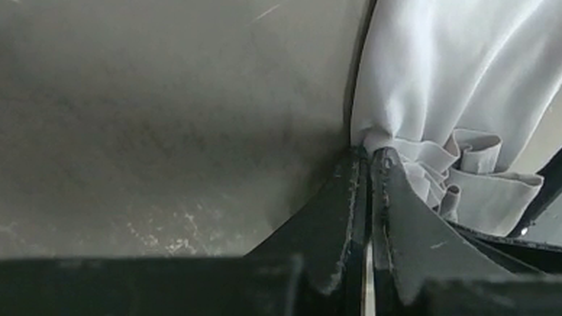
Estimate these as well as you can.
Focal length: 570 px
Query: Relative to where the hand is now, is the cloth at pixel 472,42 left or right?
Result: right
Query: The cloth: still ahead of the fingertips after they advance 0.045 meters in the direction they face?
Result: nope
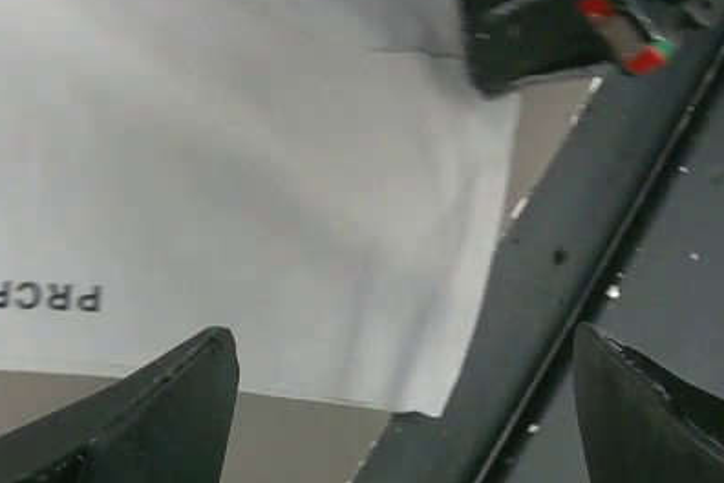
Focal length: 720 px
Query: Relative to where the hand is now, is the cloth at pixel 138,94 left or right?
Result: left
Query: The cloth: still ahead of the fingertips after they advance 0.15 meters in the direction they face?
Result: nope
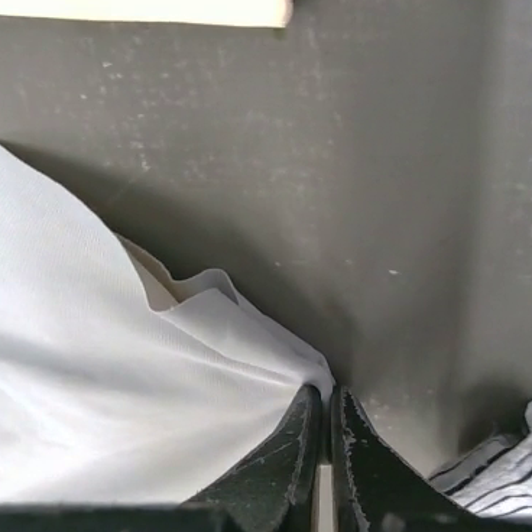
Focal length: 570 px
Query: Relative to where the hand is now, is the cloth at pixel 55,370 left or right?
Result: left
